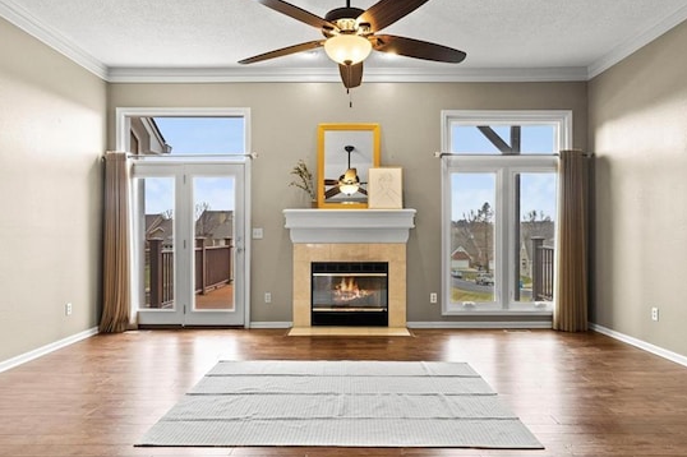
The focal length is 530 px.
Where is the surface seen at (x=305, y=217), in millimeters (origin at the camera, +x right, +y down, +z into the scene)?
(-420, -121, 5955)

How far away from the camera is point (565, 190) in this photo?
5910 millimetres

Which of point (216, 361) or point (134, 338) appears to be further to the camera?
point (134, 338)

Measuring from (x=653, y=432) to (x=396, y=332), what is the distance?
3.12 metres

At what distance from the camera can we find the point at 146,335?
569cm

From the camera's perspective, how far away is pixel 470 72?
6.06 meters

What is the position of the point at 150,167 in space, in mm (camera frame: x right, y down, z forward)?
(-2236, -701, 6176)

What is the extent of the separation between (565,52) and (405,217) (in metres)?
2.39

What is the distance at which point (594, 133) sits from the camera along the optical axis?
600 centimetres

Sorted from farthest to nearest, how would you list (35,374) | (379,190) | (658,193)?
(379,190), (658,193), (35,374)

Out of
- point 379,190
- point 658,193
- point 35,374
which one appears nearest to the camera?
point 35,374

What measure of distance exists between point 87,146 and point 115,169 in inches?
15.4

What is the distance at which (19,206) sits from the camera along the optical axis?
446cm

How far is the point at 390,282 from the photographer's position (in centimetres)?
603

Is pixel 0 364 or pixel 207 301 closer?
pixel 0 364

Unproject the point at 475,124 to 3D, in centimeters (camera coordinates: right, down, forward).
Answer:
(154, -121, 621)

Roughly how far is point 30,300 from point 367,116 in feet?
12.7

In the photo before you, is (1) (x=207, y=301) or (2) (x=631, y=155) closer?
(2) (x=631, y=155)

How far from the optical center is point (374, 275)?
20.0 ft

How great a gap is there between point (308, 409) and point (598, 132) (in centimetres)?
466

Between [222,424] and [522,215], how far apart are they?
4.48 meters

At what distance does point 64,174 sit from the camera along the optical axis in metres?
5.20

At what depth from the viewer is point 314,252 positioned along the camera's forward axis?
19.8 feet
